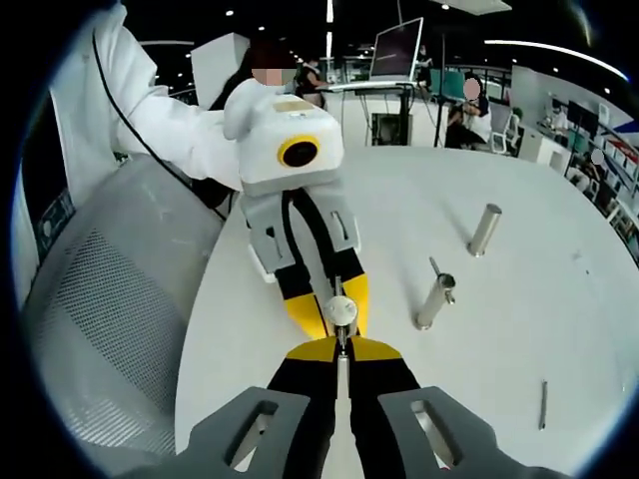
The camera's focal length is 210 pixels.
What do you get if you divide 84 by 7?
Dividing 84 by 7 gives 12.
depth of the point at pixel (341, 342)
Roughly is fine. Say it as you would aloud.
eleven centimetres
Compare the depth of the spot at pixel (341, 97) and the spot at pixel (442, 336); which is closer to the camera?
the spot at pixel (442, 336)
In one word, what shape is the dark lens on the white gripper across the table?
Round
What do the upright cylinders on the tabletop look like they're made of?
Shiny, silvery metal
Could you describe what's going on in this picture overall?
Two grippers with yellow-tipped fingers meet over a pale tabletop, with a small metal part held between them. A few other metal pieces lie or stand on the table nearby. Behind it is an open office with desks, a monitor and several people.
